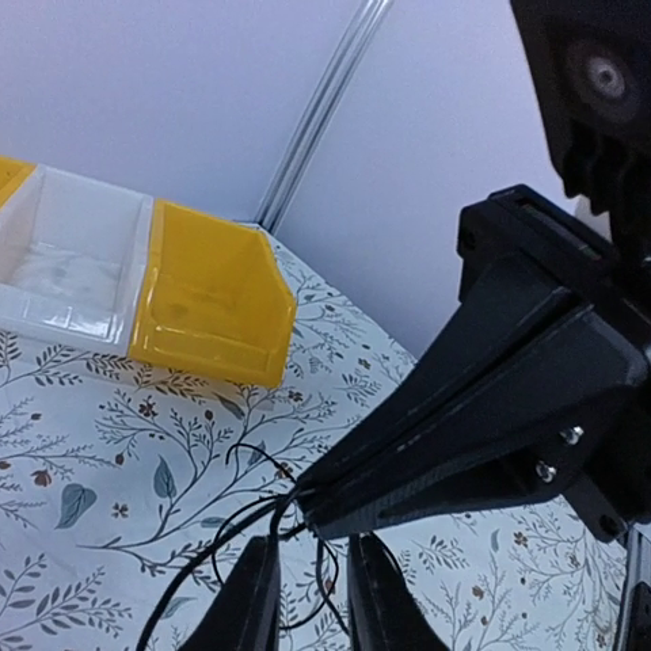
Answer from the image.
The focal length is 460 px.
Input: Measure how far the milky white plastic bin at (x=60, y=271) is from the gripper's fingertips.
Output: 14.9 inches
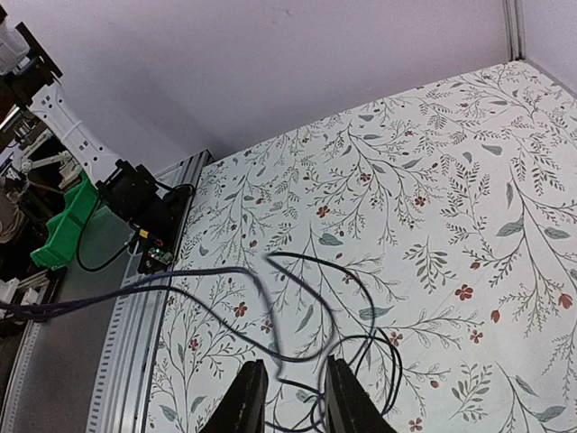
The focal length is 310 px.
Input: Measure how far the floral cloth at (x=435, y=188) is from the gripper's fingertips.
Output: 12.6 inches
